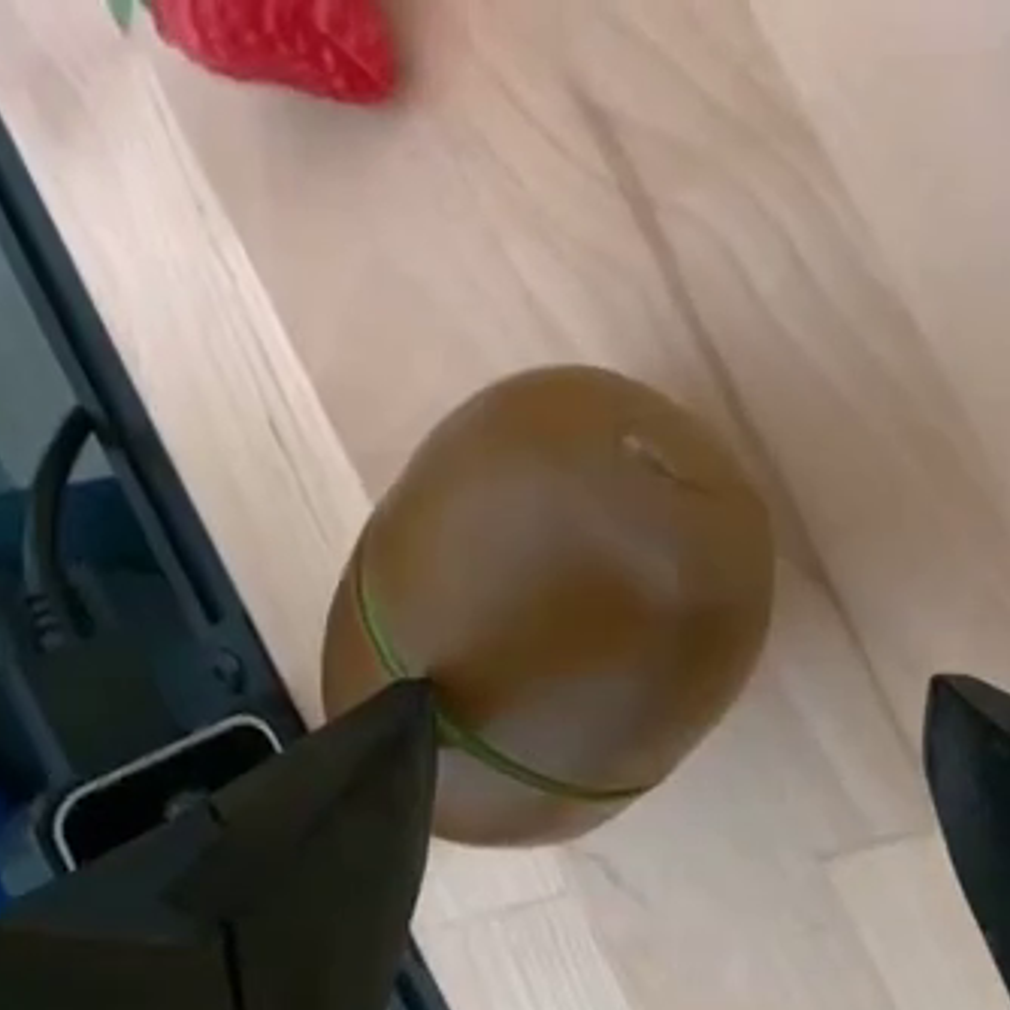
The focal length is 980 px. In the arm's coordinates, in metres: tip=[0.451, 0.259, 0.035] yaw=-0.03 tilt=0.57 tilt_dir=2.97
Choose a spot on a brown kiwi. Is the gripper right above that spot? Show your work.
Brown kiwi: at (551, 600)
Where the gripper would land: (687, 709)
Gap right in the picture ≈ -0.013 m
Gap up in the picture ≈ 0.013 m
Picture right, in the arm's axes = (cos(yaw), sin(yaw)) = (cos(-0.03), sin(-0.03)) = (1.000, -0.030)
Picture up, in the arm's axes = (-sin(yaw), cos(yaw)) = (0.030, 1.000)
Move = gap right * picture right + gap up * picture up = -0.013 * (1.000, -0.030) + 0.013 * (0.030, 1.000) = (-0.013, 0.013) m
Goal = tip + move = (0.451, 0.259) + (-0.013, 0.013) = (0.438, 0.272) m
Length of the move = sqrt((-0.013)^2 + 0.013^2) = 0.018 m
Lined up (within 0.02 m)? 0.018 < 0.02, so yes
